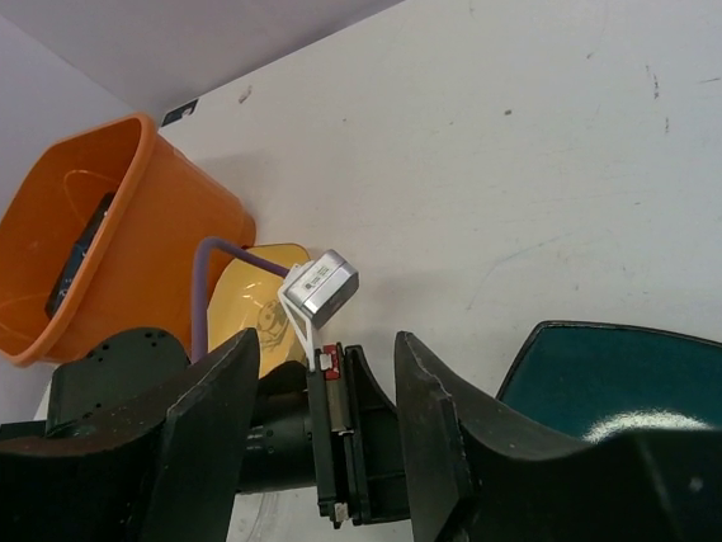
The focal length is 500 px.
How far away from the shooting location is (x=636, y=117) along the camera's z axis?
0.361m

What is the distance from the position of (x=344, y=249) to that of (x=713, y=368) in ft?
1.029

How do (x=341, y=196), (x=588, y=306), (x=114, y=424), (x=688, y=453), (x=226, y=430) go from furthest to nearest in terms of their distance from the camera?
1. (x=341, y=196)
2. (x=588, y=306)
3. (x=226, y=430)
4. (x=114, y=424)
5. (x=688, y=453)

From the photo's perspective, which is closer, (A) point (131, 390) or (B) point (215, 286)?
(A) point (131, 390)

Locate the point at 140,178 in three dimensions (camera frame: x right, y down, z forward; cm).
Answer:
(-20.4, -8.5, 45.4)

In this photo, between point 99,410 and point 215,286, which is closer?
point 99,410

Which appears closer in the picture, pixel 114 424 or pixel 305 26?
pixel 114 424

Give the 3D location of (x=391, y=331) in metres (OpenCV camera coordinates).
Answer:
(0.025, 0.050, 0.409)

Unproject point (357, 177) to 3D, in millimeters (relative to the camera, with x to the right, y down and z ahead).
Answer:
(-4, -97, 521)

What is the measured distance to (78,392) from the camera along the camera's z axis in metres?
0.223

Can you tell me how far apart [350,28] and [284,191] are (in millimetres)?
247

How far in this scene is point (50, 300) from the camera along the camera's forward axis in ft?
2.335

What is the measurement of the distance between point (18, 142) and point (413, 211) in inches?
27.72

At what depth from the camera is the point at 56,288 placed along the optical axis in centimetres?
70.8

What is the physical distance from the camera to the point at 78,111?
86.2cm

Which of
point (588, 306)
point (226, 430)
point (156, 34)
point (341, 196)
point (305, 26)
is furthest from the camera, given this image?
point (156, 34)

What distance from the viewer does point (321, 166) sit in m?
0.568

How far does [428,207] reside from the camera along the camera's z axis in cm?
44.4

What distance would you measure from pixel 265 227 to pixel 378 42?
26.2 cm

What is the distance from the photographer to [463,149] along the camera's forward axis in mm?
449

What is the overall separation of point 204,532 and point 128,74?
94.2 cm

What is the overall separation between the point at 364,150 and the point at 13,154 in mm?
616

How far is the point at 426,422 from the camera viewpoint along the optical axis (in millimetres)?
93
